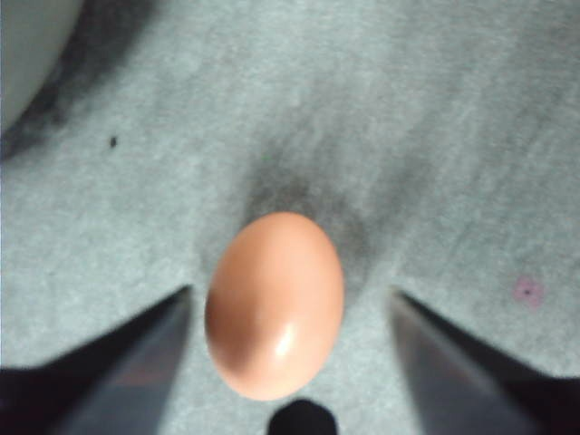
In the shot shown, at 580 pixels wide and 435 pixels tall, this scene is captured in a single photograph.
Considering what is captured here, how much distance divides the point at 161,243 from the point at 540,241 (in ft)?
0.45

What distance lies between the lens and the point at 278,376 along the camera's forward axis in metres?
0.12

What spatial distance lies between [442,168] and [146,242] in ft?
0.36

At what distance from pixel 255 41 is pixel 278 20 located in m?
0.01

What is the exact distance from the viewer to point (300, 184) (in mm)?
147

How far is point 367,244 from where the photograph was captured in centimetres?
14.8

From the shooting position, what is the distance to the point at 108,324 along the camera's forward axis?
0.515 feet

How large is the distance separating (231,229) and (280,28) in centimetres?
7.3

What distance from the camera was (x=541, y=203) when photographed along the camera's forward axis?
0.466 feet

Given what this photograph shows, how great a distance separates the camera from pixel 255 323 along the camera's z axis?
11.5 centimetres

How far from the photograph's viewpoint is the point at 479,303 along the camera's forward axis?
0.15 metres

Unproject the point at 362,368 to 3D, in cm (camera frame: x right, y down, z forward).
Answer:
(2.4, 5.6, 15.2)

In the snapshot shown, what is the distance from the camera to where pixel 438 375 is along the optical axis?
9.7 cm

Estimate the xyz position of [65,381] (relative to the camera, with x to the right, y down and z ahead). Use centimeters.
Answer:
(-3.7, 2.6, 6.5)

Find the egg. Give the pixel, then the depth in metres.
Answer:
[275, 304], 0.115 metres
